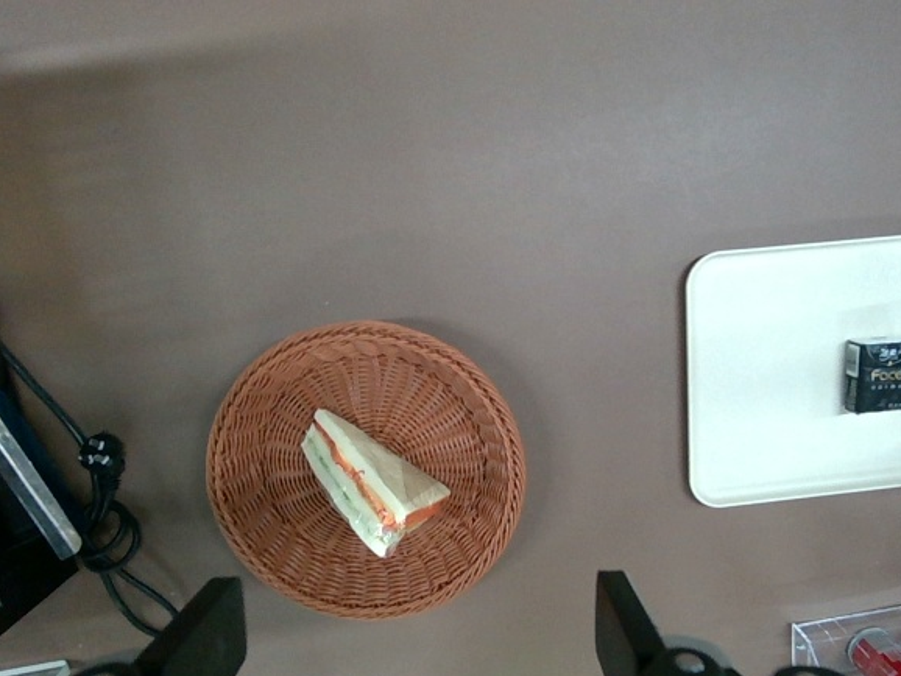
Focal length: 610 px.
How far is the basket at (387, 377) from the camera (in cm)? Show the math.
True span ≈ 28.8 cm
Edge pixels: (208, 469), (524, 469)
Span in pixels = 524 - 208 = 316 px
Distance from the camera = focal length · true span / span in pixels = 610 · 28.8 / 316 = 55.6 cm
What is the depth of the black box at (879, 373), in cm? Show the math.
True span ≈ 7.3 cm
Edge pixels: (879, 338), (879, 410)
Span in pixels = 410 - 338 = 72 px
Distance from the camera = focal length · true span / span in pixels = 610 · 7.3 / 72 = 61.8 cm
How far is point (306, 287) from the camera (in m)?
0.570
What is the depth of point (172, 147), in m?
0.536
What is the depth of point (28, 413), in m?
0.577
